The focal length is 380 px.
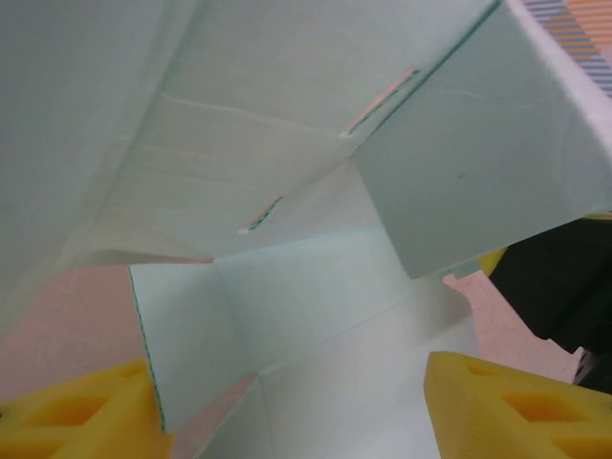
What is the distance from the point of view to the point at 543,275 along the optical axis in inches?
6.39

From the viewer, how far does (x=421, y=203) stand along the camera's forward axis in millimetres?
79

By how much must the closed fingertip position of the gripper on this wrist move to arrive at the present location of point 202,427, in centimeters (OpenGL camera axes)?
(-4.8, -6.0, -8.7)

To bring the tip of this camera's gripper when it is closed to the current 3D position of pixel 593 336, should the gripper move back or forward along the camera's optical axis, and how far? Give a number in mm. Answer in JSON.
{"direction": "forward", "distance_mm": 64}

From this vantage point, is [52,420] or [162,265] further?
[162,265]

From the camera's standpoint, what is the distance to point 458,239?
7.5cm

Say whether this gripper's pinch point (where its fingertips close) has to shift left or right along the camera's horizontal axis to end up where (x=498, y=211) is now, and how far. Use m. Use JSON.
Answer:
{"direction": "right", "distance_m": 0.035}

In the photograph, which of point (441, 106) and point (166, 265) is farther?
point (166, 265)

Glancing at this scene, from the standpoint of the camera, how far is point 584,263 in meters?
0.152

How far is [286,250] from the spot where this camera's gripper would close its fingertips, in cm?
5.4

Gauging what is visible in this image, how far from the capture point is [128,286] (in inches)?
7.46

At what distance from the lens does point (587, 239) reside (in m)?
0.151

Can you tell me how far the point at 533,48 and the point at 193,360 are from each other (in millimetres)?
94

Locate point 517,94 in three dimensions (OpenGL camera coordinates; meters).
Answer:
(0.036, 0.023, -0.062)

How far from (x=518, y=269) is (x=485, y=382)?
0.115 metres

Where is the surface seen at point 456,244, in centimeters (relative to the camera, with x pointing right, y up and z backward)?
(3.1, -0.3, -7.5)

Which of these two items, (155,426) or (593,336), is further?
(593,336)

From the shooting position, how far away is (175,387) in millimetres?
87

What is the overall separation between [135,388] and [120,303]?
126 millimetres

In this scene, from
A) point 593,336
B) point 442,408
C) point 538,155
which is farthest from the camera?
point 593,336

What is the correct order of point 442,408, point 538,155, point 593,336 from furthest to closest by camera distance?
1. point 593,336
2. point 442,408
3. point 538,155

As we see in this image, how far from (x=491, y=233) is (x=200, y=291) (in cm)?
7.5

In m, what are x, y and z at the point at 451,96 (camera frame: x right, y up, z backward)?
(0.028, 0.025, -0.070)

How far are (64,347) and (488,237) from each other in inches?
6.87

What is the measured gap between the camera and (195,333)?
98mm

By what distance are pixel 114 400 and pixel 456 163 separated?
0.078 meters

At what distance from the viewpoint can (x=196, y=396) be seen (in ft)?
0.296
